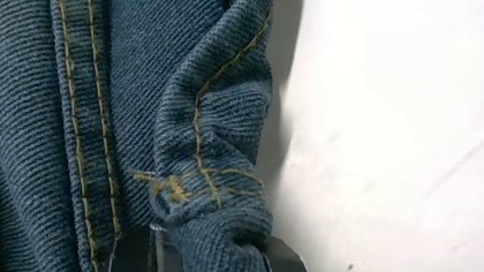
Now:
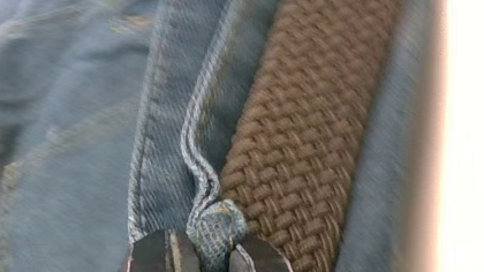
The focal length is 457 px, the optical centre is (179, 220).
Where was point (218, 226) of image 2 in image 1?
moved
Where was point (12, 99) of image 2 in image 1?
out of view
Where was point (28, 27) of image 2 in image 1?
out of view
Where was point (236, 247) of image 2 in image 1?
on the gripper
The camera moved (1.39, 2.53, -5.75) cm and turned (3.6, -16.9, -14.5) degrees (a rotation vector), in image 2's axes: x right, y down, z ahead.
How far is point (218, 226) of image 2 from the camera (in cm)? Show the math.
Match in image 1: it moved, so can't triangulate
Depth ~ 7.9 cm
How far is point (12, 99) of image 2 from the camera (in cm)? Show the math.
Match in image 1: out of view, so can't triangulate
Depth ~ 20.0 cm
